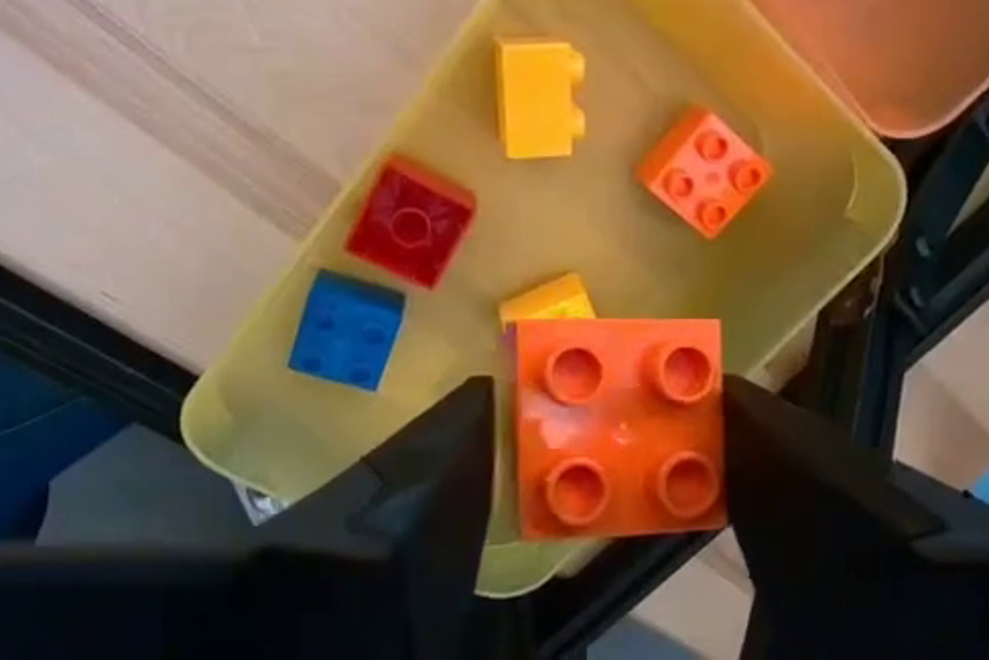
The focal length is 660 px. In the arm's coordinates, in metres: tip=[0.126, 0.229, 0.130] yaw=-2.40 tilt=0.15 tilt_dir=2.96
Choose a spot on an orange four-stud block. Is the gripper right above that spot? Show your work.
Orange four-stud block: pixel (614, 427)
Spot straight below the gripper: (616, 406)
Offset right in the image: about -0.002 m
Offset up in the image: about 0.005 m (measured parallel to the ground, though from here the point appears below the landing spot)
Image right, in the arm's axes = (cos(yaw), sin(yaw)) = (cos(-2.40), sin(-2.40)) = (-0.737, -0.675)
Image up, in the arm's axes = (-sin(yaw), cos(yaw)) = (0.675, -0.737)
Move = offset right * image right + offset up * image up = -0.002 * (-0.737, -0.675) + 0.005 * (0.675, -0.737) = (0.005, -0.002) m
Target = tip + move = (0.126, 0.229) + (0.005, -0.002) = (0.131, 0.227) m
Distance to move = sqrt(0.005^2 + (-0.002)^2) = 0.005 m
Lined up (within 0.02 m)? 0.005 < 0.02, so yes
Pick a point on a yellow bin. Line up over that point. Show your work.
Yellow bin: pixel (829, 161)
Spot straight below the gripper: (616, 406)
Offset right in the image: about 0.086 m
Offset up in the image: about 0.009 m
Image right, in the arm's axes = (cos(yaw), sin(yaw)) = (cos(-2.40), sin(-2.40)) = (-0.737, -0.675)
Image up, in the arm's axes = (-sin(yaw), cos(yaw)) = (0.675, -0.737)
Move = offset right * image right + offset up * image up = 0.086 * (-0.737, -0.675) + 0.009 * (0.675, -0.737) = (-0.057, -0.065) m
Target = tip + move = (0.126, 0.229) + (-0.057, -0.065) = (0.069, 0.164) m
Distance to move = sqrt((-0.057)^2 + (-0.065)^2) = 0.086 m
Already lined up (within 0.02 m)? 0.086 >= 0.02, so no
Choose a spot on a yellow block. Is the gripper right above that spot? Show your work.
Yellow block: pixel (539, 96)
Spot straight below the gripper: (616, 406)
Offset right in the image: about -0.006 m
Offset up in the image: about 0.030 m
Image right, in the arm's axes = (cos(yaw), sin(yaw)) = (cos(-2.40), sin(-2.40)) = (-0.737, -0.675)
Image up, in the arm's axes = (-sin(yaw), cos(yaw)) = (0.675, -0.737)
Move = offset right * image right + offset up * image up = -0.006 * (-0.737, -0.675) + 0.030 * (0.675, -0.737) = (0.025, -0.018) m
Target = tip + move = (0.126, 0.229) + (0.025, -0.018) = (0.151, 0.211) m
Distance to move = sqrt(0.025^2 + (-0.018)^2) = 0.031 m
Lined up (within 0.02 m)? 0.031 >= 0.02, so no
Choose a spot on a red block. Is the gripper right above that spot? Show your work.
Red block: pixel (413, 220)
Spot straight below the gripper: (616, 406)
Offset right in the image: about -0.046 m
Offset up in the image: about -0.010 m (measured parallel to the ground, though from here the point appears above the landing spot)
Image right, in the arm's axes = (cos(yaw), sin(yaw)) = (cos(-2.40), sin(-2.40)) = (-0.737, -0.675)
Image up, in the arm's axes = (-sin(yaw), cos(yaw)) = (0.675, -0.737)
Move = offset right * image right + offset up * image up = -0.046 * (-0.737, -0.675) + (-0.010) * (0.675, -0.737) = (0.027, 0.038) m
Target = tip + move = (0.126, 0.229) + (0.027, 0.038) = (0.153, 0.267) m
Distance to move = sqrt(0.027^2 + 0.038^2) = 0.047 m
Lined up (within 0.02 m)? 0.047 >= 0.02, so no
